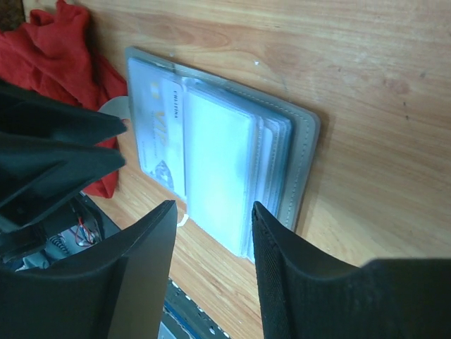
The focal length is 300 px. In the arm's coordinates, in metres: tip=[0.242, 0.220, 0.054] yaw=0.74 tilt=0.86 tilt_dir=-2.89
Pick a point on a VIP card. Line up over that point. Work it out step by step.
VIP card: pixel (163, 134)
Spot straight below the gripper: (243, 189)
Offset right in the image ~ -0.079 m
Offset up in the image ~ 0.007 m
Image right, in the arm's axes = (cos(yaw), sin(yaw)) = (cos(0.74), sin(0.74)) = (0.738, 0.674)
Image up, in the arm's axes = (-sin(yaw), cos(yaw)) = (-0.674, 0.738)
Move = offset right * image right + offset up * image up = -0.079 * (0.738, 0.674) + 0.007 * (-0.674, 0.738) = (-0.063, -0.048) m
New position = tip + move = (0.242, 0.220) + (-0.063, -0.048) = (0.179, 0.172) m
Distance to move = sqrt((-0.063)**2 + (-0.048)**2) = 0.079 m
Lined up to begin with (within 0.02 m)? 0.079 >= 0.02, so no
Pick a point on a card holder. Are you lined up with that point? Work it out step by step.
Card holder: pixel (304, 141)
Spot straight below the gripper: (243, 189)
Offset right in the image ~ 0.027 m
Offset up in the image ~ 0.035 m
Image right, in the arm's axes = (cos(yaw), sin(yaw)) = (cos(0.74), sin(0.74)) = (0.738, 0.674)
Image up, in the arm's axes = (-sin(yaw), cos(yaw)) = (-0.674, 0.738)
Move = offset right * image right + offset up * image up = 0.027 * (0.738, 0.674) + 0.035 * (-0.674, 0.738) = (-0.004, 0.044) m
New position = tip + move = (0.242, 0.220) + (-0.004, 0.044) = (0.238, 0.264) m
Distance to move = sqrt((-0.004)**2 + 0.044**2) = 0.044 m
Lined up (within 0.02 m)? 0.044 >= 0.02, so no
